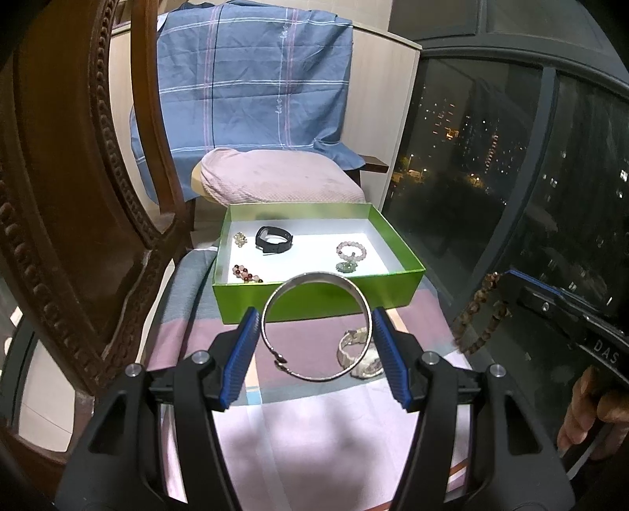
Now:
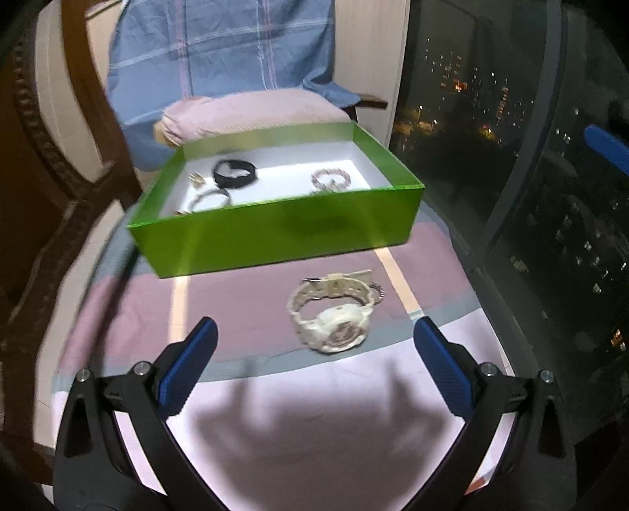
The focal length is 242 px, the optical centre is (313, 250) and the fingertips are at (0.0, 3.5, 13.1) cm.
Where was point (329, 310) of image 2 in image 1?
[368, 351]
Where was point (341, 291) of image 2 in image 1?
[368, 339]
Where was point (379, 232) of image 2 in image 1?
[390, 298]
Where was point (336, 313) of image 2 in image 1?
[373, 352]
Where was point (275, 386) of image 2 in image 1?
[329, 400]
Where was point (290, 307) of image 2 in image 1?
[340, 349]
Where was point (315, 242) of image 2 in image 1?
[346, 304]
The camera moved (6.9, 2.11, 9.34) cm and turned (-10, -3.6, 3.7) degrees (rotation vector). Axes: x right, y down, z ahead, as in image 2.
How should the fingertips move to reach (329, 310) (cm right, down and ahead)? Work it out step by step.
Match in image 1: (368, 351)
Lens distortion: too large to triangulate
Depth ≈ 15.8 cm
Right of the camera = (x - centre x) * depth / focal length = (329 - 313) * 15.8 / 242 = 1.0 cm
Down from the camera = (y - centre y) * depth / focal length = (310 - 250) * 15.8 / 242 = 3.9 cm
From the fingertips = (right, down, depth) - fingertips = (1.0, 3.9, 15.8) - (0.0, 3.5, 13.1) = (1.0, 0.4, 2.7) cm
Would closing now pinch that exact spot? no
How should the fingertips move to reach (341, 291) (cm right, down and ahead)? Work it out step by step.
Match in image 1: (368, 339)
Lens distortion: too large to triangulate
Depth ≈ 20.7 cm
Right of the camera = (x - centre x) * depth / focal length = (341 - 313) * 20.7 / 242 = 2.4 cm
Down from the camera = (y - centre y) * depth / focal length = (291 - 250) * 20.7 / 242 = 3.5 cm
From the fingertips = (right, down, depth) - fingertips = (2.4, 3.5, 20.7) - (0.0, 3.5, 13.1) = (2.4, 0.0, 7.6) cm
Would closing now pinch that exact spot? no
